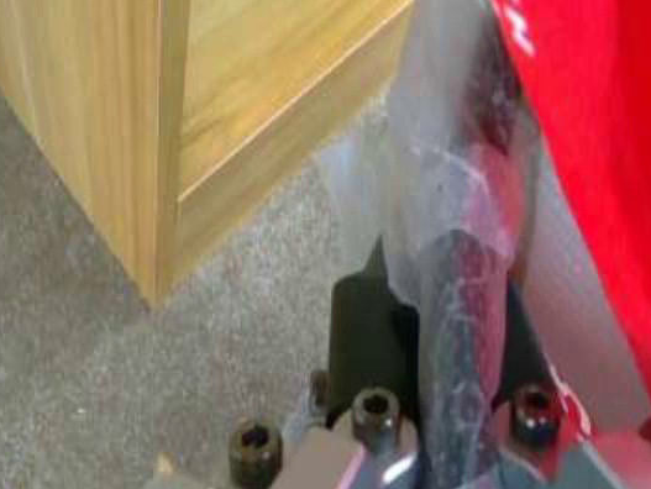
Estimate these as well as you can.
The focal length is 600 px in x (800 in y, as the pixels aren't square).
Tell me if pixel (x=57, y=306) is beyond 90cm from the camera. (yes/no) No.
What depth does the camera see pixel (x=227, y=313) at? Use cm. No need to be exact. I'd say 42cm.
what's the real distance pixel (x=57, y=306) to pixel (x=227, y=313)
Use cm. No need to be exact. The distance is about 11cm.
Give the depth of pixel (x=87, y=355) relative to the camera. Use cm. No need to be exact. 39cm from the camera.
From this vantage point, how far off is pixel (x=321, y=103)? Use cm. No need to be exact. Depth: 43cm.
